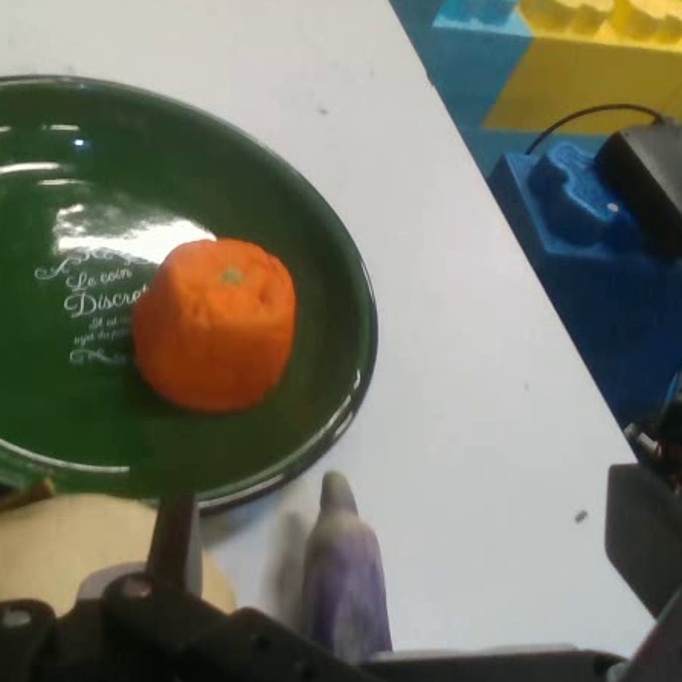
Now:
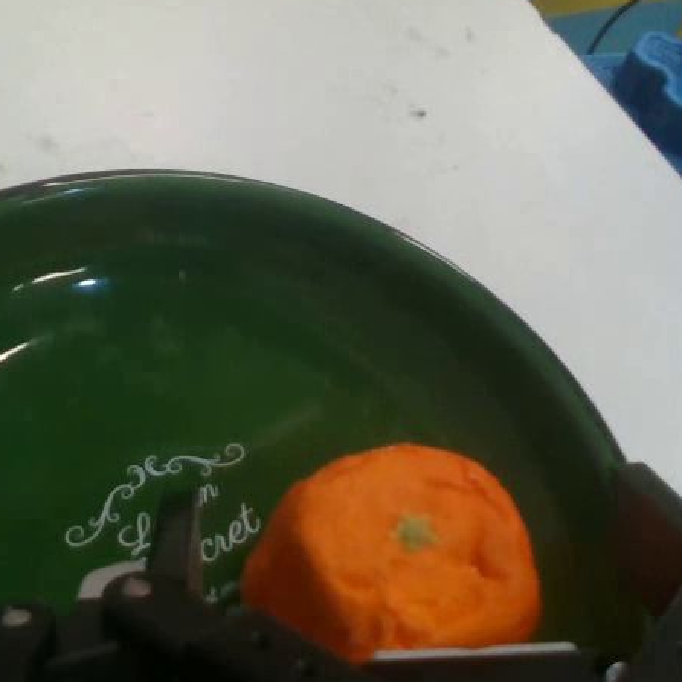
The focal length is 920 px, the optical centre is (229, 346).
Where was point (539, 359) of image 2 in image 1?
[340, 237]
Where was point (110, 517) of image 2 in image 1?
[63, 270]
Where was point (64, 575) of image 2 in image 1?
[31, 291]
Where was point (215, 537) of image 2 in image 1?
[123, 295]
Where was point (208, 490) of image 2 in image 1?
[125, 272]
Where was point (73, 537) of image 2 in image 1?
[39, 274]
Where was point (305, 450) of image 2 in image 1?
hidden
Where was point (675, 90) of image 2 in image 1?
[572, 188]
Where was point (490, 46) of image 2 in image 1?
[385, 84]
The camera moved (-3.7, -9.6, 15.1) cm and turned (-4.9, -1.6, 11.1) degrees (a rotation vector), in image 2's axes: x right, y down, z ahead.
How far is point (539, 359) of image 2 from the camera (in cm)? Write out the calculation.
In image 1: (340, 237)
Lens distortion: small
With the camera's turn undone = (340, 237) rotated by (4.9, 1.6, -11.1) degrees = (337, 134)
Shift in y = 134 - 359 = -225 px
Pixels from centre = 134 - 346 = -212 px
Depth = (focal length * move down - pixels from centre * move ahead) / shift = (920 * (-9.6) - (-212) * 15.1) / (-225) = (-8832 - (-3201.2)) / (-225) = -5630.8 / (-225) = 25.0 cm
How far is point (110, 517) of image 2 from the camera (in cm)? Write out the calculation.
In image 1: (63, 270)
Lens distortion: small
With the camera's turn undone = (63, 270) rotated by (4.9, 1.6, -11.1) degrees = (69, 222)
Shift in y = 222 - 517 = -295 px
Pixels from centre = 222 - 346 = -124 px
Depth = (focal length * move down - pixels from centre * move ahead) / shift = (920 * (-9.6) - (-124) * 15.1) / (-295) = (-8832 - (-1872.4)) / (-295) = -6959.6 / (-295) = 23.6 cm
